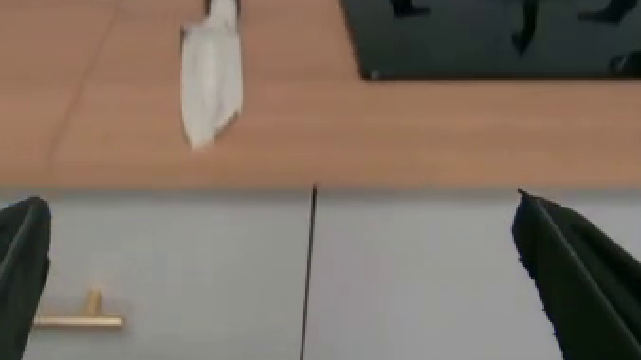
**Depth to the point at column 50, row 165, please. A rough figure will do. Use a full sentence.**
Relative to the camera, the point at column 50, row 165 sits at a depth of 33 centimeters.

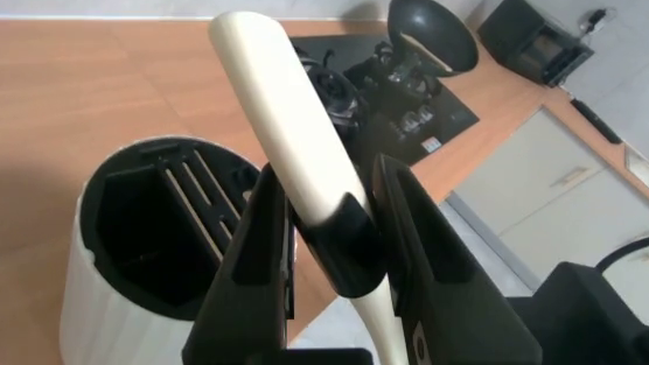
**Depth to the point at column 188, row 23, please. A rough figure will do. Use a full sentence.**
Relative to the camera, the point at column 188, row 23 sits at a depth of 68 centimeters.

